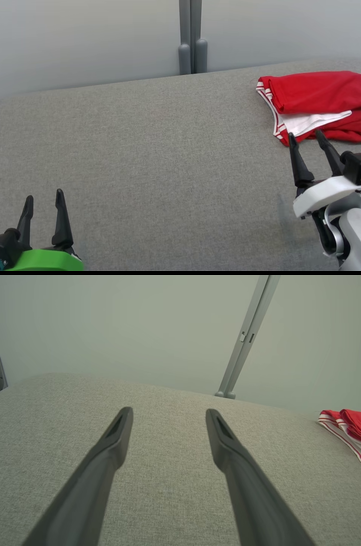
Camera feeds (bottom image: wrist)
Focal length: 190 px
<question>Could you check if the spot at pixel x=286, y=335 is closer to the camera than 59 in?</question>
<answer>yes</answer>
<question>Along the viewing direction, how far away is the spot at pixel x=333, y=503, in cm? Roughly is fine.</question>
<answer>26 cm</answer>
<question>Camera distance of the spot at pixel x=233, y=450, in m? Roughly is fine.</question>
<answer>0.08 m</answer>
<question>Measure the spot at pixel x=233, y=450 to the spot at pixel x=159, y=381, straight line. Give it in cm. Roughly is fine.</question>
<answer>69 cm</answer>
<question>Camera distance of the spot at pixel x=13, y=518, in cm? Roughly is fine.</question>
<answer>15 cm</answer>
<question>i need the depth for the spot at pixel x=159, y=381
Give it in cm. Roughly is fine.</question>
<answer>75 cm</answer>
